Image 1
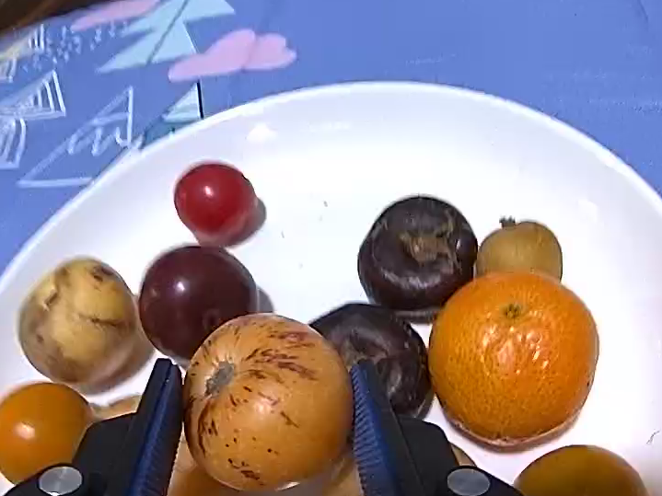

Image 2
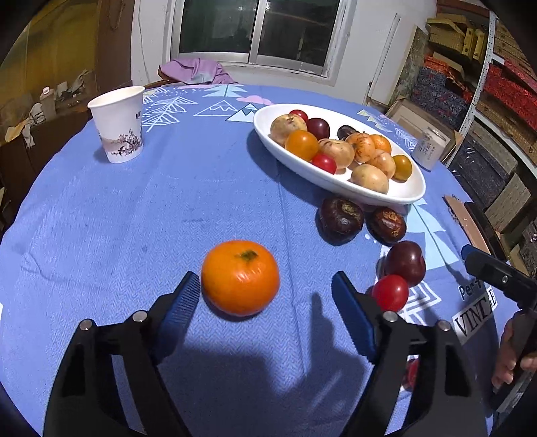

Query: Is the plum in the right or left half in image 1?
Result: left
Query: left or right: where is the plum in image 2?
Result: right
